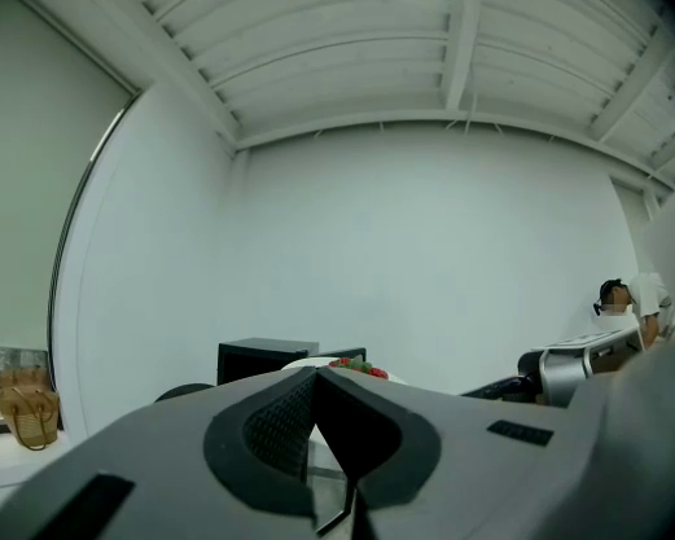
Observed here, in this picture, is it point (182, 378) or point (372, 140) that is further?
point (372, 140)

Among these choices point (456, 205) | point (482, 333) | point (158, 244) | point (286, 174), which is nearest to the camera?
point (158, 244)

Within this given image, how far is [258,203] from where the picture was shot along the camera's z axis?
1.454m

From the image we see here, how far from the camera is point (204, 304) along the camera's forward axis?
1.226 meters

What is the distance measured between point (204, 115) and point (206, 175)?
20.69 inches

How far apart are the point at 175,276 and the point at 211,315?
0.436m

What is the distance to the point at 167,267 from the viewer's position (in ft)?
3.095

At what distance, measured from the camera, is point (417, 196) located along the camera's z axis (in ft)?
4.341

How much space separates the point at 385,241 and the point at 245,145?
1.532m

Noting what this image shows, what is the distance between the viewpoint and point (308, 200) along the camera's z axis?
55.39 inches

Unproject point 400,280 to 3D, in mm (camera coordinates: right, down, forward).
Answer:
(402, 65, 1222)

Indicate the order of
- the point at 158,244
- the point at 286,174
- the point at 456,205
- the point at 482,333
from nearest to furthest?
the point at 158,244 < the point at 482,333 < the point at 456,205 < the point at 286,174

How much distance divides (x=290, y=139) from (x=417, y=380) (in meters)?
2.145

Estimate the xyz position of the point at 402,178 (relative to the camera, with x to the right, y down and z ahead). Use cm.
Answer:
(49.0, -68.0, 136.3)

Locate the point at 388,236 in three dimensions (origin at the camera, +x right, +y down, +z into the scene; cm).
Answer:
(33.8, -22.4, 128.8)

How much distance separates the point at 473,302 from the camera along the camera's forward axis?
1140 mm

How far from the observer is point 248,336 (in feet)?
4.102

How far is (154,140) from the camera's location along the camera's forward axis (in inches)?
30.13

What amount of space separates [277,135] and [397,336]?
6.014ft

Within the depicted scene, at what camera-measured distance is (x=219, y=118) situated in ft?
3.916

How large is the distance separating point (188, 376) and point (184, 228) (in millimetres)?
1026

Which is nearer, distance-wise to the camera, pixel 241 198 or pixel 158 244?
pixel 158 244
